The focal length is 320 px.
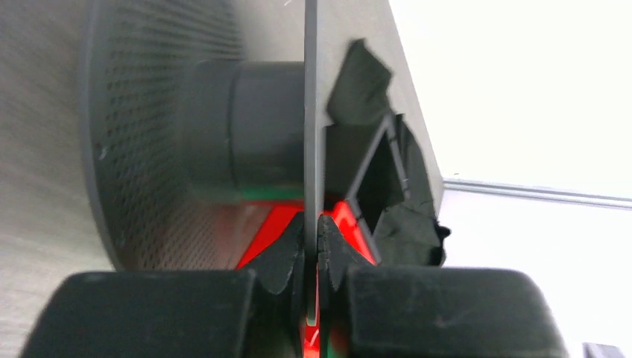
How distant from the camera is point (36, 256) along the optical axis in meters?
0.166

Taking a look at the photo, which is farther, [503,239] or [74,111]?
[503,239]

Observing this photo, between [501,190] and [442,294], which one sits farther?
[501,190]

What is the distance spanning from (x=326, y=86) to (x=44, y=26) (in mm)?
269

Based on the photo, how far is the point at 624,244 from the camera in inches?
30.89

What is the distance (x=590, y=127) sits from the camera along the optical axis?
2.173 feet

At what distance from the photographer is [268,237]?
30.7 cm

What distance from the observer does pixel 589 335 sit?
73.1 centimetres

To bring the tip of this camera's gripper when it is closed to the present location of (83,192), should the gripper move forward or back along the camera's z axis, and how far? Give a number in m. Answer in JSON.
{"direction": "forward", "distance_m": 0.032}

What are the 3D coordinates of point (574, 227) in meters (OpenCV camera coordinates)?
(0.688, 0.124, 0.845)

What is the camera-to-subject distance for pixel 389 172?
402 mm

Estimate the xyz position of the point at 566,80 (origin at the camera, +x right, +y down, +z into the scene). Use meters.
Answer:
(0.461, -0.185, 0.584)

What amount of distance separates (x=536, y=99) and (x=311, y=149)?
0.720 meters

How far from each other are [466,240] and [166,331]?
3.394ft

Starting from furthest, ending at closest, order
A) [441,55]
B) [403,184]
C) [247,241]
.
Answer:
[441,55] → [403,184] → [247,241]

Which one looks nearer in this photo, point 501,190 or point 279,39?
point 279,39

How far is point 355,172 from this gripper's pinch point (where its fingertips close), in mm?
161

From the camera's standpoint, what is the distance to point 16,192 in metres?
0.157

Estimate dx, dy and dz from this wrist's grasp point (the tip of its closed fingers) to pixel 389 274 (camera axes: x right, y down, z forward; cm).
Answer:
(1.0, -0.8, -11.6)

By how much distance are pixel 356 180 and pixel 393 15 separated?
1.256 feet

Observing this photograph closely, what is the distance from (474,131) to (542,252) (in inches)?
15.02

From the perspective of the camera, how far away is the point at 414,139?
60.3cm

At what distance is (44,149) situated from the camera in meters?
0.164

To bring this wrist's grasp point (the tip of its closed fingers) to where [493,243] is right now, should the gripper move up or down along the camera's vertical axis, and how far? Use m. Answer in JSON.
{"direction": "down", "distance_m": 0.160}

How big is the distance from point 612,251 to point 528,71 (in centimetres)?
54.3

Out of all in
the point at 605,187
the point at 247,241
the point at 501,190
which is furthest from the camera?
the point at 501,190

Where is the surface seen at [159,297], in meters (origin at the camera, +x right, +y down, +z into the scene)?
(-0.015, 0.011, 0.032)
